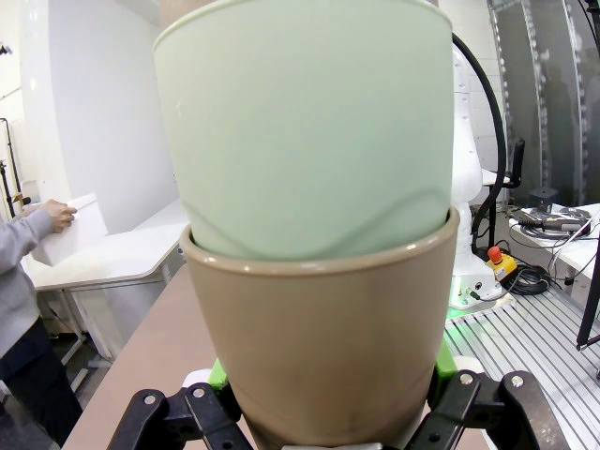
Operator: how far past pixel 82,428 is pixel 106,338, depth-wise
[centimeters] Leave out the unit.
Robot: 151
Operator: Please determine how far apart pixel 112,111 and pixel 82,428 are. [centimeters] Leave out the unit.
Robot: 236
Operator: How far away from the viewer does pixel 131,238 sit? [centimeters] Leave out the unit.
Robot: 149
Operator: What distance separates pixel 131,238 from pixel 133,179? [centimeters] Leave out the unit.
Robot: 114
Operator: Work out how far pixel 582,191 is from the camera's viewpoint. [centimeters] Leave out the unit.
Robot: 235
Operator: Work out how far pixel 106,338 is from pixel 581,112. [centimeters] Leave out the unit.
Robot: 415
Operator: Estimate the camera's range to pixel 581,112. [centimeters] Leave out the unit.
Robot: 213
